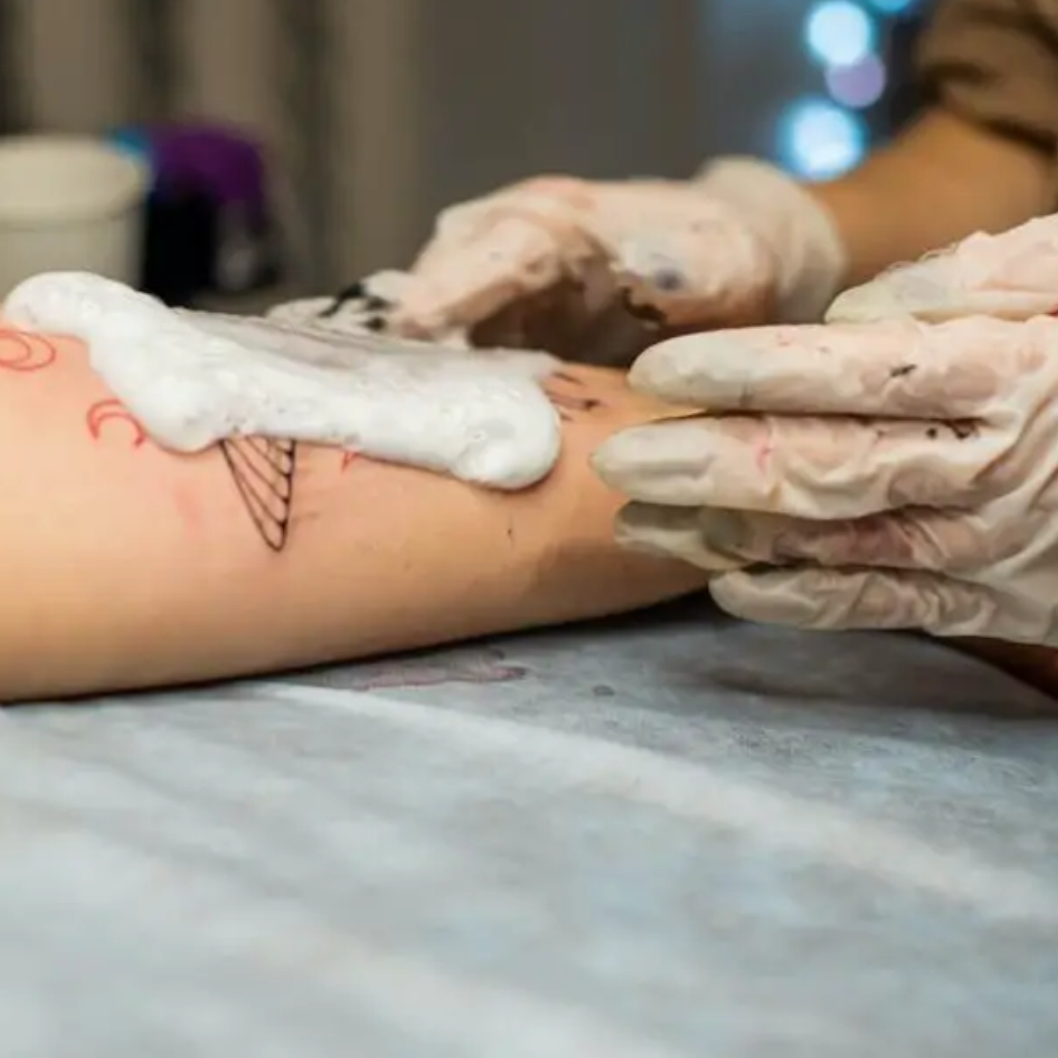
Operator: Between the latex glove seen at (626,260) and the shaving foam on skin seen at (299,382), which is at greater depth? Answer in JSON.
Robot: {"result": "latex glove"}
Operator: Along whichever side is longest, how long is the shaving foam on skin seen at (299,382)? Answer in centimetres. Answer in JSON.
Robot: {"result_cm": 13.8}
